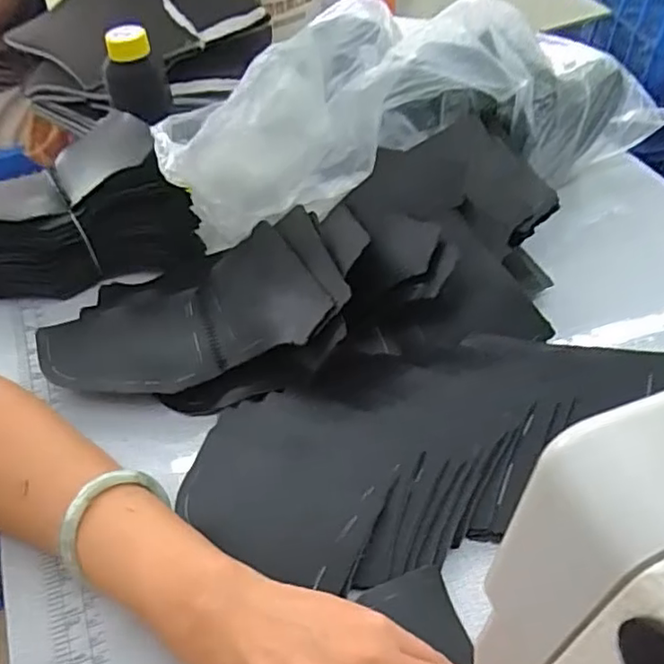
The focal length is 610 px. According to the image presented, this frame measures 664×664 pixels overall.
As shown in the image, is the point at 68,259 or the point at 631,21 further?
the point at 631,21

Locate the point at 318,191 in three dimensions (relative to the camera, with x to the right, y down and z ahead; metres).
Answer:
(-0.011, -0.083, 0.407)

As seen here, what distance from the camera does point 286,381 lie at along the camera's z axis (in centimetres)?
37.2

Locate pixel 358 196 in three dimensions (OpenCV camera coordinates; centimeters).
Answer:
(1.4, -8.1, 41.4)

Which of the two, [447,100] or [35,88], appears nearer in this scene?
[447,100]

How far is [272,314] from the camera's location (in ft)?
1.216

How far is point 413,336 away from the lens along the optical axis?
1.337ft

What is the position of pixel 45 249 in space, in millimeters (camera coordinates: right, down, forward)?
(-201, -55, 425)

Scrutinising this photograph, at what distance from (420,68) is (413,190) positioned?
7.1cm

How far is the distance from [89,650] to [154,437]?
0.434 ft

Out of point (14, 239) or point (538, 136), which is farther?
point (538, 136)

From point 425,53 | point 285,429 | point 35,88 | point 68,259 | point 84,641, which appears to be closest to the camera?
point 84,641

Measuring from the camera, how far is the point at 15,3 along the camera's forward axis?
0.903 meters

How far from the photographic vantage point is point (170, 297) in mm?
419

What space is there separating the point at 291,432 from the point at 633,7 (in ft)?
4.558

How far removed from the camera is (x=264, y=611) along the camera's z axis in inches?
9.50

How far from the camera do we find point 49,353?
1.252ft

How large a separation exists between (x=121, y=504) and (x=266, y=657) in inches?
4.02

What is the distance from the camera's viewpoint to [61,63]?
0.545m

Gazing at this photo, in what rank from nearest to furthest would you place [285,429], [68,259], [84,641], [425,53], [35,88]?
1. [84,641]
2. [285,429]
3. [425,53]
4. [68,259]
5. [35,88]

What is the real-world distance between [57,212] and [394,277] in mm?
238

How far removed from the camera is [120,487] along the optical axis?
0.926ft

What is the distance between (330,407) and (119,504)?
137 millimetres
